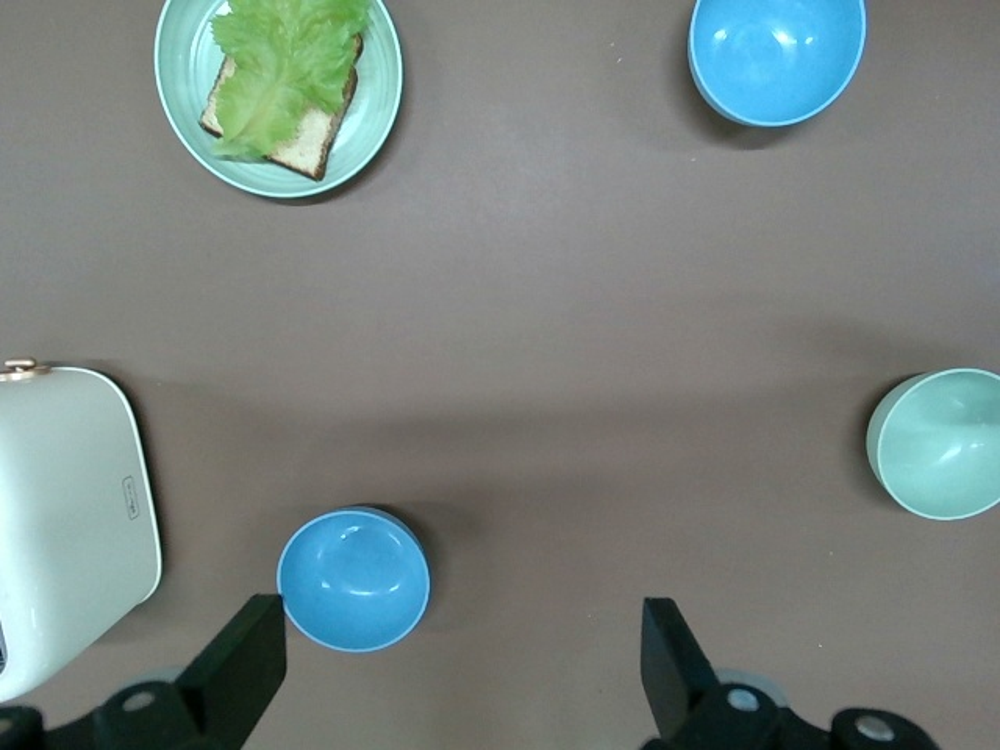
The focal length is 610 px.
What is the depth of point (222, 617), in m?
0.604
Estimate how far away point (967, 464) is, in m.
0.564
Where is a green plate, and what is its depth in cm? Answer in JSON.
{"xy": [185, 53], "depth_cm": 49.1}
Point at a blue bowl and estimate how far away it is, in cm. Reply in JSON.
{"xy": [352, 569], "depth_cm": 58.6}
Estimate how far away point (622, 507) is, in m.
0.583
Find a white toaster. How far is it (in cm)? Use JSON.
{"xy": [78, 522], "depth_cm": 46.6}
